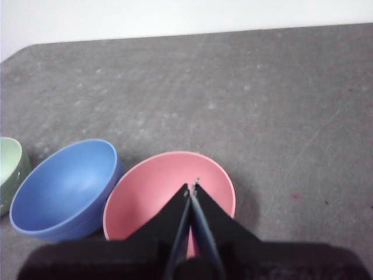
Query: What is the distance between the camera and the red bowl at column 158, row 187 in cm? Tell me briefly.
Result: The depth is 36.0cm.
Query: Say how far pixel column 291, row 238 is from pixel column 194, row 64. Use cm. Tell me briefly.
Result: They're about 45.9cm apart.
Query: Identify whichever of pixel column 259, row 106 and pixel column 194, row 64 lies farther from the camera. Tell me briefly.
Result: Pixel column 194, row 64 is the more distant one.
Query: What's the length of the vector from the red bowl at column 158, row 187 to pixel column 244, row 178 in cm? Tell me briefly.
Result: It comes to 12.7cm.
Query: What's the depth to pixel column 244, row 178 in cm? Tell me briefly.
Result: Approximately 38.5cm.
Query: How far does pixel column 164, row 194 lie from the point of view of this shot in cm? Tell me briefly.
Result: The camera is 36.3cm from pixel column 164, row 194.
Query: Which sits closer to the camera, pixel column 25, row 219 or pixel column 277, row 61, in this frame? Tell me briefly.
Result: Pixel column 25, row 219 is closest.
